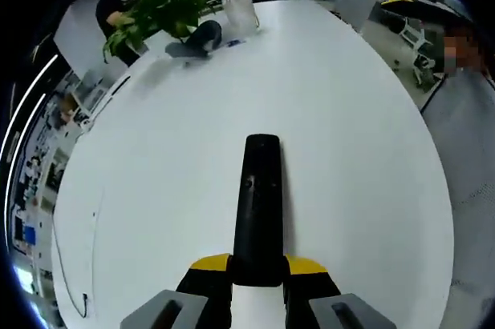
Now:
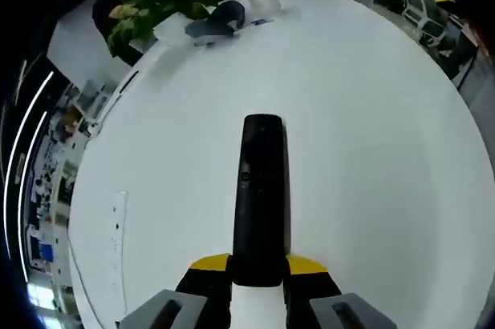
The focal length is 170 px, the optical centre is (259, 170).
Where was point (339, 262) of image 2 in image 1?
hidden
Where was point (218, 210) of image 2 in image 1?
[160, 207]
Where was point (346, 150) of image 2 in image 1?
hidden
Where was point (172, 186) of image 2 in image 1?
[135, 186]
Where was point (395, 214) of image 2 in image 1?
[293, 232]
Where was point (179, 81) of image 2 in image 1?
[156, 96]
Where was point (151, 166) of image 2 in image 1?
[124, 168]
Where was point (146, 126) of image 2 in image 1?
[126, 133]
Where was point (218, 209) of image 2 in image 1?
[160, 207]
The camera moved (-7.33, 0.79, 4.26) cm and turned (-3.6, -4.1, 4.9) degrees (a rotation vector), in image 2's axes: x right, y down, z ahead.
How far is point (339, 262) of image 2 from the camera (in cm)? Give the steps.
In image 1: hidden, so can't triangulate
Estimated depth ≈ 11.6 cm
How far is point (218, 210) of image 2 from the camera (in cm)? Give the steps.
In image 1: (160, 207)
Lens distortion: too large to triangulate
Estimated depth ≈ 16.4 cm
